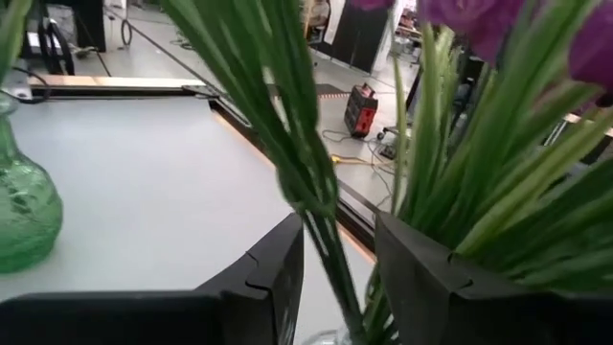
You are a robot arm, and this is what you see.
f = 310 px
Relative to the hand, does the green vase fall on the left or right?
left
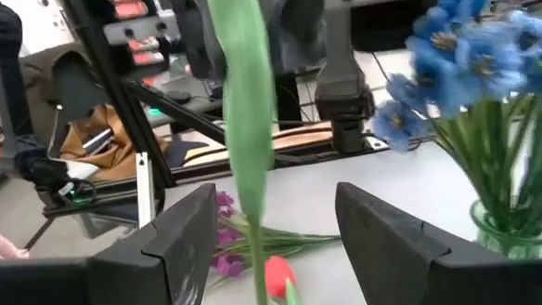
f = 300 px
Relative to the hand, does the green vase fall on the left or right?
right
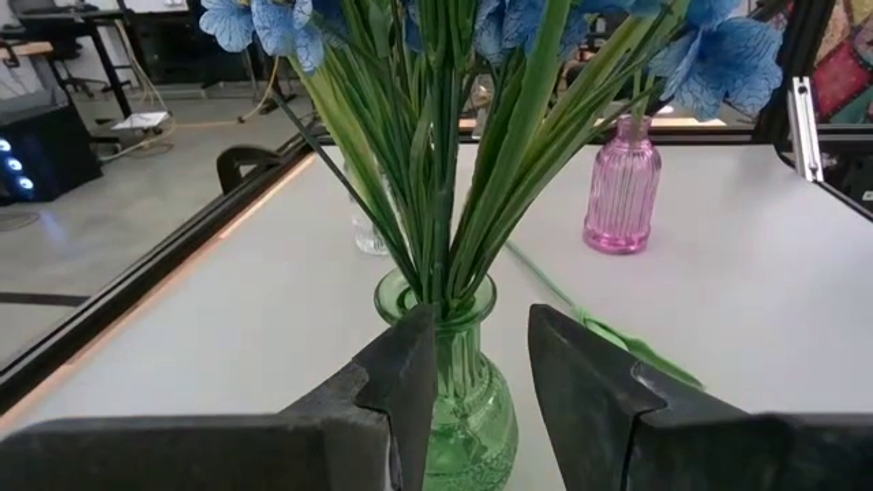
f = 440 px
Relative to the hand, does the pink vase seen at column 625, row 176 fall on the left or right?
right
